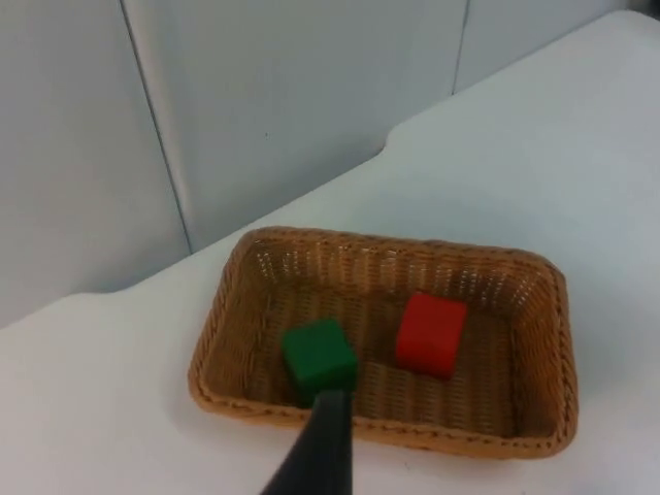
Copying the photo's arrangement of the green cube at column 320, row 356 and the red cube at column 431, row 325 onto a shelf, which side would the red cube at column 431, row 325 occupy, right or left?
right
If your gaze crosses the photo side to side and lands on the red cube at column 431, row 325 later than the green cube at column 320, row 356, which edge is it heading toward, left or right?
right
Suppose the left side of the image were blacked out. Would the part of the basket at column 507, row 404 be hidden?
no
